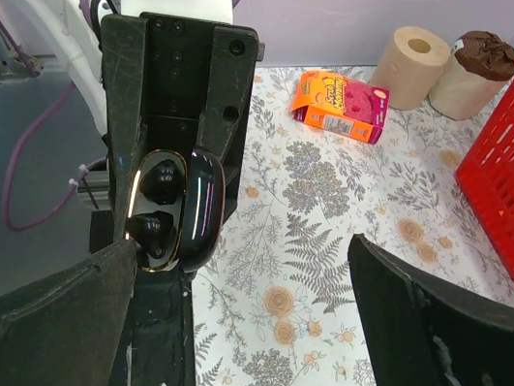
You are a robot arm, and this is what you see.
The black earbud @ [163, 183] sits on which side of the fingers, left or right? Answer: Looks like left.
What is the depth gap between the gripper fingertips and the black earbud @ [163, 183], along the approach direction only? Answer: Roughly 2.4 centimeters.
